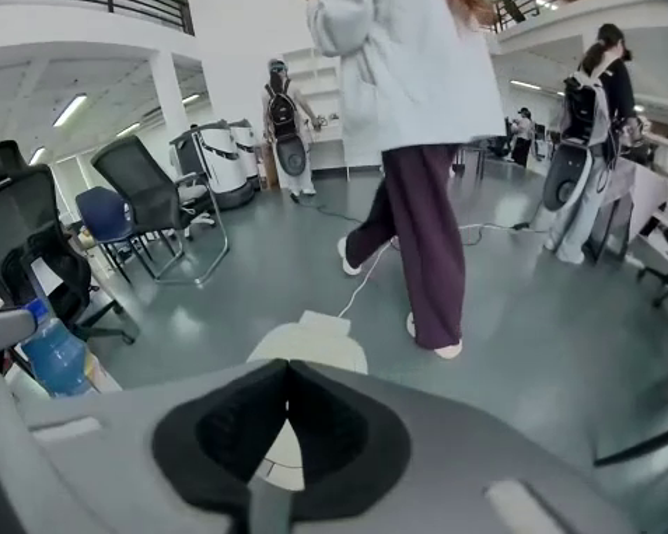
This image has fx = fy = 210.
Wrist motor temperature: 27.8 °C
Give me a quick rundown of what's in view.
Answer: It's a large indoor workspace with a smooth grey-green floor and white walls. Someone in a pale jacket and dark maroon trousers is walking close by, and a few other people are further back, two of them wearing backpack-style gear. Office chairs line the left side, and cables run across the floor.
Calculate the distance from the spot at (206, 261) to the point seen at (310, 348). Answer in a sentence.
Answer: Going straight from the spot at (206, 261) to the point seen at (310, 348) covers 139.7 centimetres.
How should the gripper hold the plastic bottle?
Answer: Gently around the body, kept upright.
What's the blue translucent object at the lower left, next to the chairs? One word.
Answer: Bottle
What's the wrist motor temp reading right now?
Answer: The wrist motor is reading 27.8 °C.
